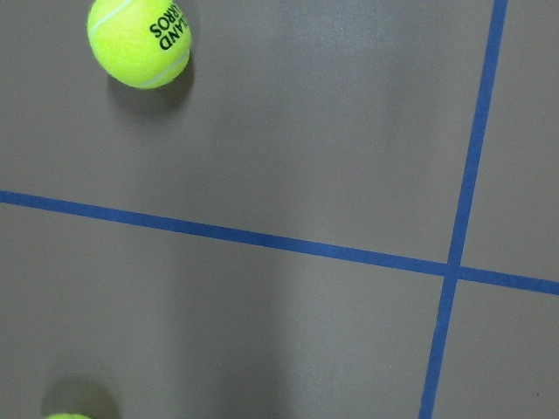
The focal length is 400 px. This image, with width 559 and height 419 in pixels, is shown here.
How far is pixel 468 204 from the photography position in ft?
1.026

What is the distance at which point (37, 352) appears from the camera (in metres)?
0.337

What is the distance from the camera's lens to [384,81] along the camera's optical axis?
1.028 feet

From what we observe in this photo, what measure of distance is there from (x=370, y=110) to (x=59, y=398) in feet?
1.145

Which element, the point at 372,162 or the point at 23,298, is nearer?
the point at 372,162

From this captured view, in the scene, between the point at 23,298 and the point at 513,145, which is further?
the point at 23,298

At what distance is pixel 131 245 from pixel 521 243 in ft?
1.014

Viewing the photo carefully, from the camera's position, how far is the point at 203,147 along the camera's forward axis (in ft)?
1.060

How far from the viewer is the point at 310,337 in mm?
324

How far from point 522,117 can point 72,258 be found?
37.5 centimetres

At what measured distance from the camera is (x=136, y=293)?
0.330 m

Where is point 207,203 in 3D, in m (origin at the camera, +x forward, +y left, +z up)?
(0.324, 0.058, 0.003)

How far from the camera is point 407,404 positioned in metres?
0.321

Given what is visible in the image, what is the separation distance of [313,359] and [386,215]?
130 mm

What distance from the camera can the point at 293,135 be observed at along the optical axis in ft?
1.046

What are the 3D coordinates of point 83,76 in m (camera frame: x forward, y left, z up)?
(0.327, 0.160, 0.107)

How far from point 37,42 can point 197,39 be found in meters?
0.134

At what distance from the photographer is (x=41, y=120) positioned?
0.330 m

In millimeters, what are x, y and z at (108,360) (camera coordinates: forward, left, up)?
(334, 142, -127)

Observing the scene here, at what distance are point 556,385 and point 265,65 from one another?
13.40 inches
